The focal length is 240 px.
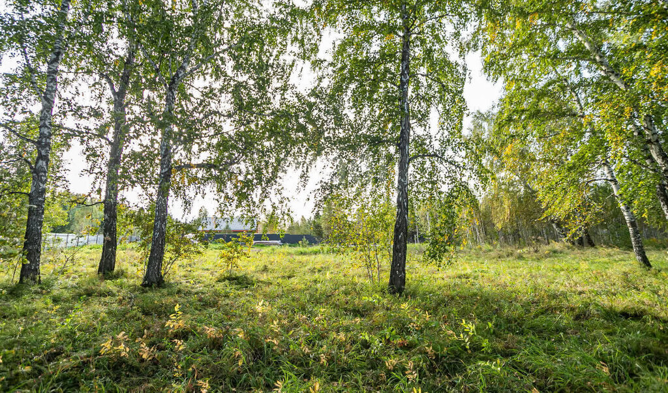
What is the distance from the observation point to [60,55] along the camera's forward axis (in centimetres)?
671

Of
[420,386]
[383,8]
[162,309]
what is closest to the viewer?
[420,386]

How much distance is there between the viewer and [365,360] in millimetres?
3445

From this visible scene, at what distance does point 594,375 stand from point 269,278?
7890 millimetres

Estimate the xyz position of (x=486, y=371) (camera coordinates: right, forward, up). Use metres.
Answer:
(1.95, 3.05, -2.24)

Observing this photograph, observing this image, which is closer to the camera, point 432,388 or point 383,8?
point 432,388

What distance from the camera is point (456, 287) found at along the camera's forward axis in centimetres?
708

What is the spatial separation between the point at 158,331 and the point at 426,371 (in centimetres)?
424

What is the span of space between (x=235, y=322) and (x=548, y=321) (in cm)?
571

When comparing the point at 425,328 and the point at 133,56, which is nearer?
the point at 425,328

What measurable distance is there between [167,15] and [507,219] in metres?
20.9

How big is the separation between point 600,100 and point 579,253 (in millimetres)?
12609

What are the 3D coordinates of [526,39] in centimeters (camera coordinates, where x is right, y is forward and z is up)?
(534, 661, 435)

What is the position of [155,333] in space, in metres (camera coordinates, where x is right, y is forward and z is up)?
(-2.95, 3.95, -2.27)

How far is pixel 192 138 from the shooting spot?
588 cm

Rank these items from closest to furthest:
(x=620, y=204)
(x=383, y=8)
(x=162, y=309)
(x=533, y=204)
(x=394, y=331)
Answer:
(x=394, y=331), (x=162, y=309), (x=383, y=8), (x=620, y=204), (x=533, y=204)

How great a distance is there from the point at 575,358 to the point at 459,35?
23.3ft

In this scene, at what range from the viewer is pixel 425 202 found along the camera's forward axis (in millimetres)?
6477

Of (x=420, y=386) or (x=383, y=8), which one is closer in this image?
(x=420, y=386)

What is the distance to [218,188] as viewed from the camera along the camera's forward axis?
6.71 m

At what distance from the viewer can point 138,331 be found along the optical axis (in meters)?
4.03

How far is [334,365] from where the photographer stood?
10.8ft

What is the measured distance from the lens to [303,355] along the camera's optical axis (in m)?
3.49
